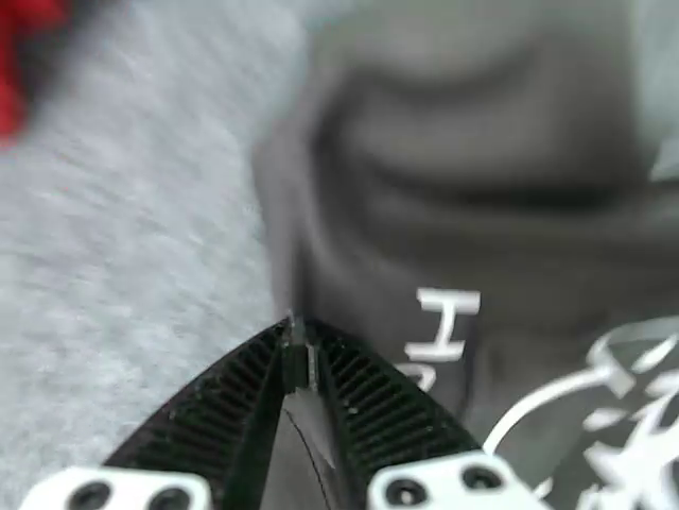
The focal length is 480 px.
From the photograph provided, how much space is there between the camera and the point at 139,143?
13.1 cm

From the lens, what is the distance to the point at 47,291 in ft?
0.483

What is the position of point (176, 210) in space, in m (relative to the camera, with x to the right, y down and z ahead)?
(-0.043, -0.011, 0.138)

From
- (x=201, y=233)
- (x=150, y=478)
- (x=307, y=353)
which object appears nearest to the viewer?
(x=150, y=478)

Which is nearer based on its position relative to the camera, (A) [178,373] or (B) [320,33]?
(B) [320,33]

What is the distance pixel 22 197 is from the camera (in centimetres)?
13.6

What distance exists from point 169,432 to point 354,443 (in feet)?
0.108

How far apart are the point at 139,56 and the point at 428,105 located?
0.075m

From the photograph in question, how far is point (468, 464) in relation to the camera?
0.075 m

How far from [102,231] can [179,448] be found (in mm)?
81

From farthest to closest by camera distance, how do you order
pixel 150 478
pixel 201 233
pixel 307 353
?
pixel 201 233 → pixel 307 353 → pixel 150 478

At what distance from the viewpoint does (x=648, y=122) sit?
0.126 meters

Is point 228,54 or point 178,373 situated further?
point 178,373

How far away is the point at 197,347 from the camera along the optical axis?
0.507 ft

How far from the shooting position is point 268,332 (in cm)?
12.0

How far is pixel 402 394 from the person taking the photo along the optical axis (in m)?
0.095

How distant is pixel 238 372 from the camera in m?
0.105

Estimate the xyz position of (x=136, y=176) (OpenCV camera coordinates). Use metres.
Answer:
(-0.053, -0.020, 0.134)

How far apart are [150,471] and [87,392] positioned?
101 millimetres

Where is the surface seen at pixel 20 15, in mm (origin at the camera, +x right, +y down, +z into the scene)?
(-71, -54, 110)

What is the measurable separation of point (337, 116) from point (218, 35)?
3.6 cm

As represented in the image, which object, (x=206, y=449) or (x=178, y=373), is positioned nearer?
(x=206, y=449)
